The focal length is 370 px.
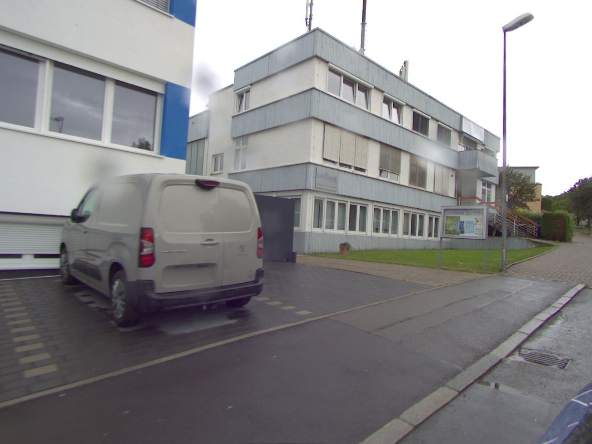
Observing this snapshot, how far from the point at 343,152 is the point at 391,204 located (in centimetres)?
490

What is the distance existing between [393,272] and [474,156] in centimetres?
2013

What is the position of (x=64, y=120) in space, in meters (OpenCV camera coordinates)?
(-7.02, -2.96, 10.98)

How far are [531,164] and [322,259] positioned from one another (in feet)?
211

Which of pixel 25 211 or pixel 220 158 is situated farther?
pixel 220 158

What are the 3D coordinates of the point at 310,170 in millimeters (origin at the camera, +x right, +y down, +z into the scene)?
(656, -2268, 16650)

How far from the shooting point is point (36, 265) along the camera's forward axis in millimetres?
7003

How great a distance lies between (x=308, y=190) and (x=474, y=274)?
8433 millimetres

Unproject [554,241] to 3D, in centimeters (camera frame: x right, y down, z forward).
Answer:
(1624, 114, 2342)

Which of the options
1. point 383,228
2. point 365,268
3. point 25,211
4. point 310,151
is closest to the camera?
point 25,211

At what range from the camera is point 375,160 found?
2027 cm

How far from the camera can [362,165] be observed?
19.4 metres

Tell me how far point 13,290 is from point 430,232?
22640mm

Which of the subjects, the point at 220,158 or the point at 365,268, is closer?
the point at 365,268

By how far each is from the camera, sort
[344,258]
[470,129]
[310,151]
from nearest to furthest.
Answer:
1. [344,258]
2. [310,151]
3. [470,129]

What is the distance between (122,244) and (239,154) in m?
18.2

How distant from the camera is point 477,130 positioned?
93.5 ft

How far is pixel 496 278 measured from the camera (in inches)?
371

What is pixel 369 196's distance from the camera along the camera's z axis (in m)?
19.6

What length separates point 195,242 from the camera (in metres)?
4.20

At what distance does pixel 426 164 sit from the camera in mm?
23971

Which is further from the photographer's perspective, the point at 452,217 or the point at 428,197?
the point at 428,197

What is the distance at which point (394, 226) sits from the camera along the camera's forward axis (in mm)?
22157
